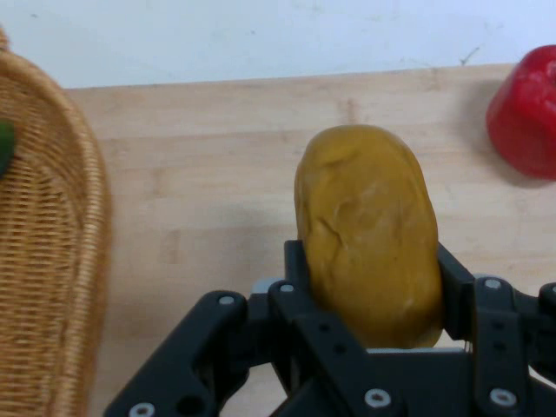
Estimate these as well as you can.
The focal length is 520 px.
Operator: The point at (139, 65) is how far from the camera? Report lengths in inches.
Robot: Roughly 16.4 in.
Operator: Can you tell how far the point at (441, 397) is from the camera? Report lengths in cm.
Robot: The camera is 10.4 cm from the point at (441, 397).
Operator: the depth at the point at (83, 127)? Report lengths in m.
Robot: It's 0.322 m away.
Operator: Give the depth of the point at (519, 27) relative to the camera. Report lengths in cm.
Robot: It's roughly 40.1 cm from the lens.
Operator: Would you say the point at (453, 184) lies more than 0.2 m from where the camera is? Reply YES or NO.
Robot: YES
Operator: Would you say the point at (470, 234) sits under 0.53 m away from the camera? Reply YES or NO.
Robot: YES
